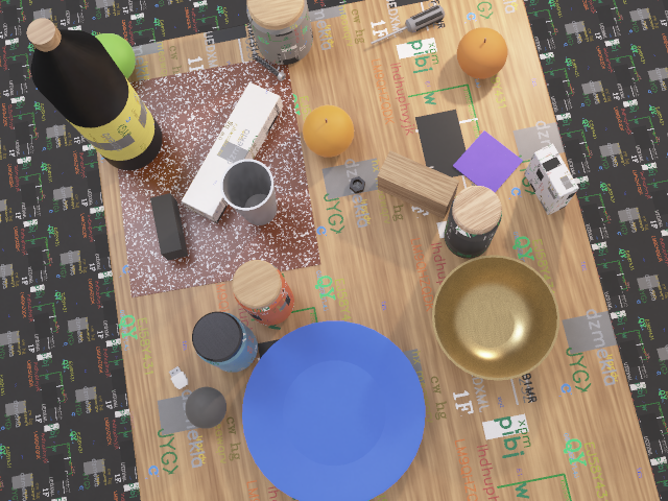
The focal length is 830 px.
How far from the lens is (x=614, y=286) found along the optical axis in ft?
6.153

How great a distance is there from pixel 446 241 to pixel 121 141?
437 mm

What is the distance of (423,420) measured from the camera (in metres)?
1.031

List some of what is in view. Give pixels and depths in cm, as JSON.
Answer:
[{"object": "tile", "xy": [487, 162], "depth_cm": 112.6}, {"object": "bottle", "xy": [93, 95], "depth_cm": 93.9}, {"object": "block", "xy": [169, 227], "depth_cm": 109.5}, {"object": "jar", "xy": [263, 292], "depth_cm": 97.3}]

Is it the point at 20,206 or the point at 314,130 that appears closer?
the point at 314,130

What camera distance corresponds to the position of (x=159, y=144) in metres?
1.153

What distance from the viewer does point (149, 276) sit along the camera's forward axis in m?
1.120

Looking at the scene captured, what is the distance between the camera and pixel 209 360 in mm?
977

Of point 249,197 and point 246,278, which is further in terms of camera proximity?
point 249,197

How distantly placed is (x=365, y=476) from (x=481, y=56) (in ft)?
1.851

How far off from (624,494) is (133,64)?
2.814 feet

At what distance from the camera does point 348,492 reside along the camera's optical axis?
3.354 feet

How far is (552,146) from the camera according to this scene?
104.2cm

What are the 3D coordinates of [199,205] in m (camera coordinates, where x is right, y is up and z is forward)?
(-0.177, 0.060, 1.100)

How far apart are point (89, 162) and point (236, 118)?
3.332 ft

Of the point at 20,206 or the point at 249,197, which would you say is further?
the point at 20,206

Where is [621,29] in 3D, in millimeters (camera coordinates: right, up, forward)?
(702, 539, 2022)

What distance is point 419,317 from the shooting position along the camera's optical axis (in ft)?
3.558
